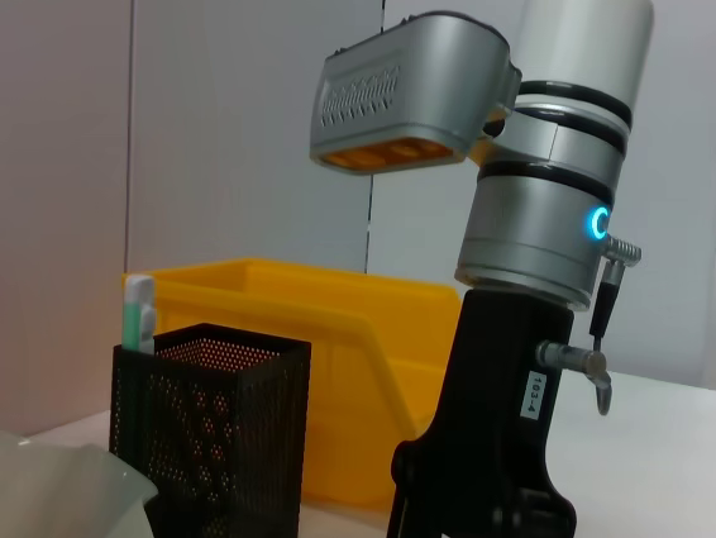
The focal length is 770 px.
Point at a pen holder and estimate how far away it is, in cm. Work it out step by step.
Pixel: (215, 432)
Edge pixels: (111, 434), (303, 444)
Size in the image = √((303 − 111)² + (444 − 434)²) = 192 px
Actual size ≈ 9.6 cm
Distance from the camera = focal length × actual size / size in the image = 770 × 9.6 / 192 = 38.5 cm
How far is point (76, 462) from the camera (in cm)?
37.7
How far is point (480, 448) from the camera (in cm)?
28.9
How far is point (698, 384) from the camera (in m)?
0.82
